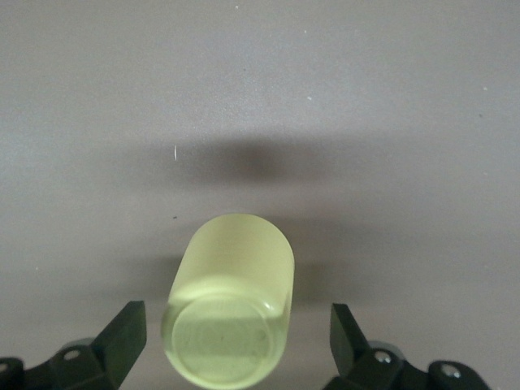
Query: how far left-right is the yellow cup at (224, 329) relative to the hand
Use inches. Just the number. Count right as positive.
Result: -0.2
